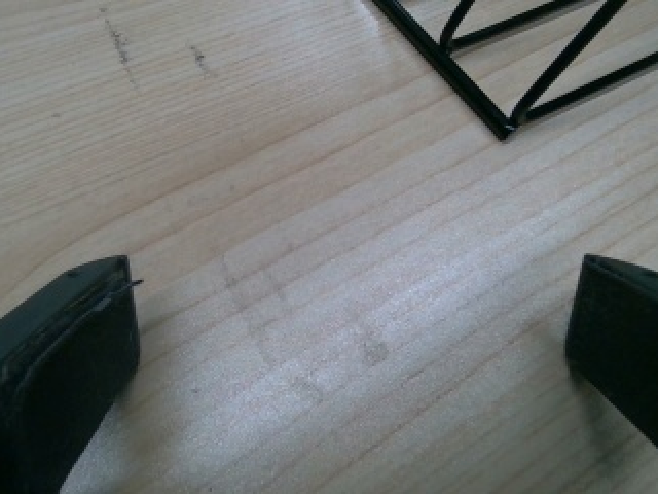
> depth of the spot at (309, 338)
Looks like 10.2 centimeters.
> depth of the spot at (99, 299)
Looks like 7.3 centimeters.
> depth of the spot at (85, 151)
Looks like 12.2 centimeters.
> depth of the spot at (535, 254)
Looks like 11.3 centimeters.
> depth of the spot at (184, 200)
Looks like 11.6 centimeters.
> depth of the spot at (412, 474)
Looks like 9.1 centimeters.
